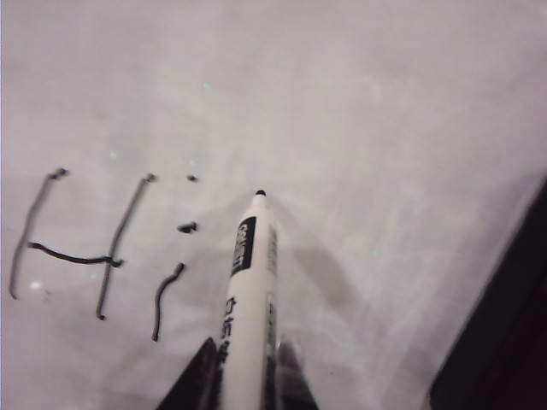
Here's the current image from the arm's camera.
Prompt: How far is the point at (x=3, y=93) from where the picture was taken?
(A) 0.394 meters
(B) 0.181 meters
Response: (B) 0.181 meters

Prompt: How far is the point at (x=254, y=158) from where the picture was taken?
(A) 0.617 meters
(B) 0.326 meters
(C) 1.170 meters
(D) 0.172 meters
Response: (D) 0.172 meters

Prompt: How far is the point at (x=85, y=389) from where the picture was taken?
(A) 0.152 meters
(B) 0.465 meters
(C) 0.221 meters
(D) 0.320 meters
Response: (C) 0.221 meters

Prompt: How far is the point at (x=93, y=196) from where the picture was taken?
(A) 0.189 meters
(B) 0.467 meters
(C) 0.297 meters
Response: (A) 0.189 meters

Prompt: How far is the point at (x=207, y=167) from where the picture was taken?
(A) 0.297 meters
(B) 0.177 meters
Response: (B) 0.177 meters

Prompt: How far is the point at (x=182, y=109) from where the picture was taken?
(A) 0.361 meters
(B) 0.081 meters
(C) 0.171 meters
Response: (C) 0.171 meters

